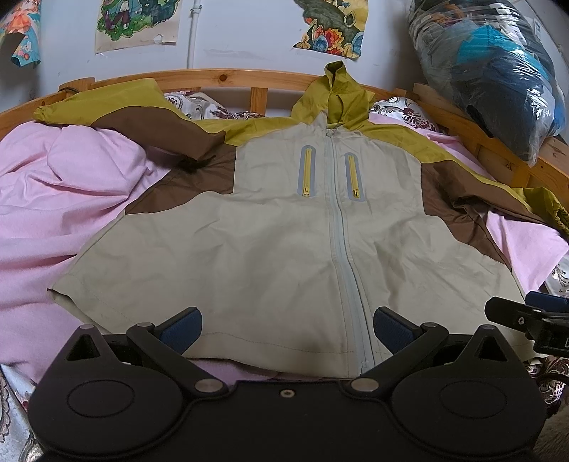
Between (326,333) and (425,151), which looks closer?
(326,333)

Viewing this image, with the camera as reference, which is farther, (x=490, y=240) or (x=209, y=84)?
(x=209, y=84)

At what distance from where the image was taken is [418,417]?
0.145ft

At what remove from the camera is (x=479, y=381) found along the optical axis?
0.05 m

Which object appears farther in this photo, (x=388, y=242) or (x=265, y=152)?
(x=265, y=152)

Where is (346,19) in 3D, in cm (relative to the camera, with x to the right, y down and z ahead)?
(19.4, -75.3, 63.2)

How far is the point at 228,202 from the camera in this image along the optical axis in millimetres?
349

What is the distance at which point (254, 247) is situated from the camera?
0.983 feet

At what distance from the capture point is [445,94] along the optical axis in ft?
1.99

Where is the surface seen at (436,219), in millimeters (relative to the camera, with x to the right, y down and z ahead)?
(251, -44, 402)

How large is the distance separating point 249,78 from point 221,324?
689mm

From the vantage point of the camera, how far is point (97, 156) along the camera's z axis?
0.31 metres

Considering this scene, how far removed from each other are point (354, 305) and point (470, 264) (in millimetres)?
224

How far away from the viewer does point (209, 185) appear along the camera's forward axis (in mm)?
408

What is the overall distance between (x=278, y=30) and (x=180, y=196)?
2.189ft

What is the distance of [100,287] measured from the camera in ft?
0.66

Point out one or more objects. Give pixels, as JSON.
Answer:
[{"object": "bed", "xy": [53, 199]}]

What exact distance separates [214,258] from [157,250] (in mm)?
63
